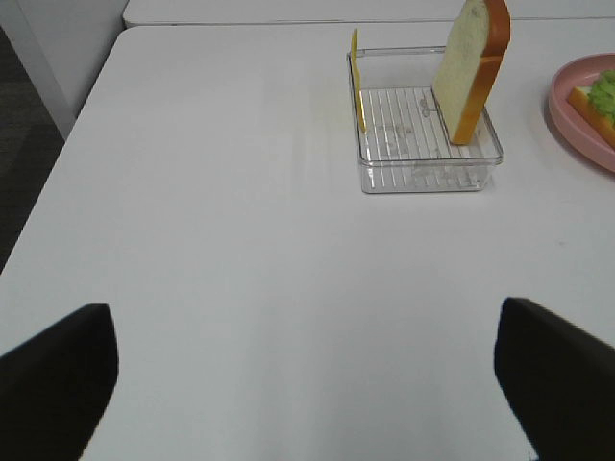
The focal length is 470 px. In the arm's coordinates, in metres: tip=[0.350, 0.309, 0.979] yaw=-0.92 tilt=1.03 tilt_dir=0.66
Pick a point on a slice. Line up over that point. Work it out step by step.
Slice: pixel (479, 37)
Going straight down, the gripper lands: below the image
Gap right in the image ≈ 0.163 m
Gap up in the image ≈ 0.353 m
Image right, in the arm's axes = (cos(yaw), sin(yaw)) = (cos(-0.92), sin(-0.92)) = (0.606, -0.796)
Image up, in the arm's axes = (-sin(yaw), cos(yaw)) = (0.796, 0.606)
Move = gap right × image right + gap up × image up = 0.163 × (0.606, -0.796) + 0.353 × (0.796, 0.606) = (0.380, 0.084) m
Goal = tip + move = (0.350, 0.309) + (0.380, 0.084) = (0.730, 0.393) m
Length of the move = √(0.380² + 0.084²) = 0.389 m
Lined up before moving (within 0.02 m)? 0.389 ≥ 0.02, so no
